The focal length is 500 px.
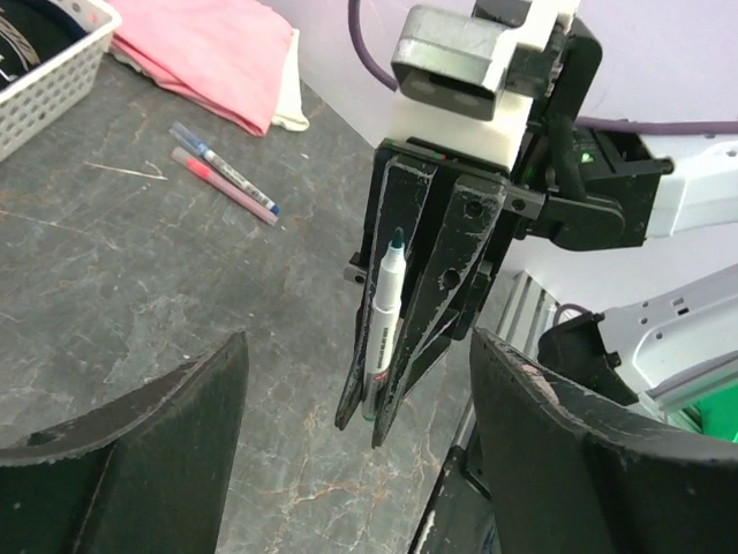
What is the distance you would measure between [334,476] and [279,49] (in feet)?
1.789

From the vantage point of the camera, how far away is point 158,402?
0.296ft

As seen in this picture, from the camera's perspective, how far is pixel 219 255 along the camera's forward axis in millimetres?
447

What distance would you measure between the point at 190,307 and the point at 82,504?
1.165 ft

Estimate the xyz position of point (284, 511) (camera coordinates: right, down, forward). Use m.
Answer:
(-0.059, 0.163, 0.344)

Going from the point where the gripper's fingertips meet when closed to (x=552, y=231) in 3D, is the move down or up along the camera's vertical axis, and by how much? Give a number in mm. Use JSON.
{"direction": "up", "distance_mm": 47}

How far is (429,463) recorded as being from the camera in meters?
0.444

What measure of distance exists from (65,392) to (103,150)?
9.20 inches

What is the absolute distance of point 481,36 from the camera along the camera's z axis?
178 mm

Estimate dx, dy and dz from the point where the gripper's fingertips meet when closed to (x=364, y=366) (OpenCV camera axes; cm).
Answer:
(0.2, 2.1, 7.2)

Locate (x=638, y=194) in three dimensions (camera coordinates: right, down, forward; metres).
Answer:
(0.158, -0.048, 0.293)

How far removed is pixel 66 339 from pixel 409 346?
0.244 m

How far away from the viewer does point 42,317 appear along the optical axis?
0.326 meters

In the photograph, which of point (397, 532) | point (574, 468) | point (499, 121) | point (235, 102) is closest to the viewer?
point (574, 468)

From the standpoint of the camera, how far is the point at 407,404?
47.2cm

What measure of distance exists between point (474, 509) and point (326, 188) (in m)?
0.384

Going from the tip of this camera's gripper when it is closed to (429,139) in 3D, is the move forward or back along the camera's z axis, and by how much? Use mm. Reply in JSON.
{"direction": "forward", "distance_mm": 75}

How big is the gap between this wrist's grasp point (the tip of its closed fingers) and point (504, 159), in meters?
0.119

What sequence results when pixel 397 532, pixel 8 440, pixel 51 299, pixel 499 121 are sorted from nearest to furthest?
pixel 499 121
pixel 8 440
pixel 51 299
pixel 397 532

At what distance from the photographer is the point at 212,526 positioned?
0.110 metres

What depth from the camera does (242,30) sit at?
62.9 centimetres

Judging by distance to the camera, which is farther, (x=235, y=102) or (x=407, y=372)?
(x=235, y=102)

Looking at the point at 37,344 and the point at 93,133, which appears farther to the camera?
the point at 93,133

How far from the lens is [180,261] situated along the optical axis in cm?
41.9

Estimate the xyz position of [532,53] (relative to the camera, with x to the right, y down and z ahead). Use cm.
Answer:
(5.9, -8.1, 18.0)

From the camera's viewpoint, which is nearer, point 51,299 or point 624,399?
point 51,299

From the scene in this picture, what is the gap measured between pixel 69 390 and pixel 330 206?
351 mm
